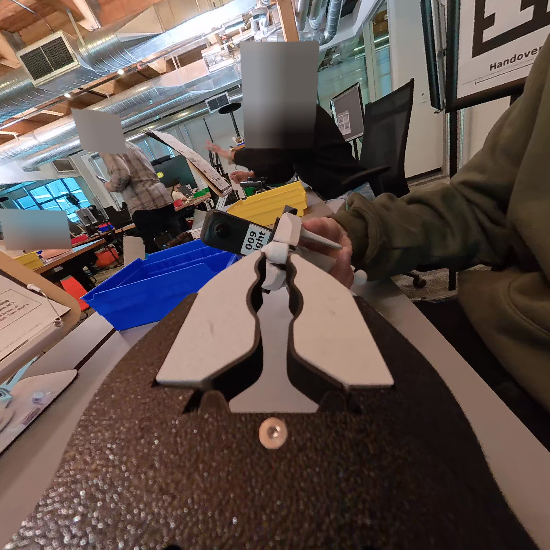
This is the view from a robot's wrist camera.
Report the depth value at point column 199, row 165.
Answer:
49.2 in
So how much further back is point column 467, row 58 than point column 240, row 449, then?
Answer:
18.1 in
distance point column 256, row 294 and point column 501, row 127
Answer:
15.6 in
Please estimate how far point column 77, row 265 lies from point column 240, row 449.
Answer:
97.1 in
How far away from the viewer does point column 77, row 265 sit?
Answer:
74.9 in
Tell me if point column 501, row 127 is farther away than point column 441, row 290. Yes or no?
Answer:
no
